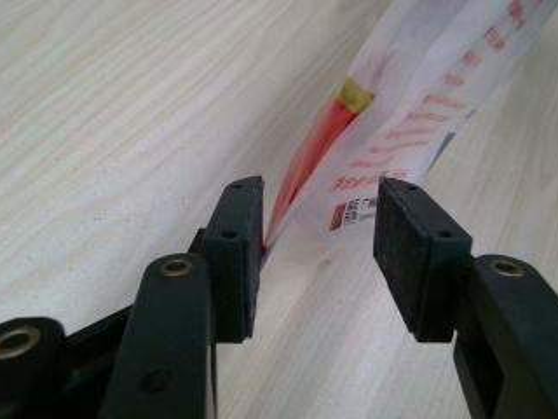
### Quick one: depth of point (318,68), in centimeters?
about 24.1 centimeters

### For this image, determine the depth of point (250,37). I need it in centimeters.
about 24.3 centimeters

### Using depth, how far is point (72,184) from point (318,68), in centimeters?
about 15.6 centimeters

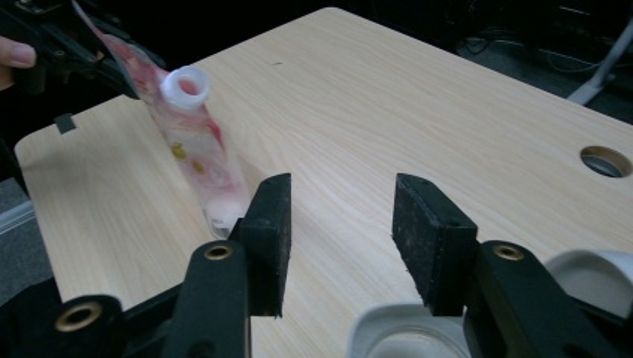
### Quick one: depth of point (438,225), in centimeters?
about 7.2 centimeters

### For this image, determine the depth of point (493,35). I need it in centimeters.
about 167.6 centimeters

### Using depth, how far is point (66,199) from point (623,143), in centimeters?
about 64.7 centimeters

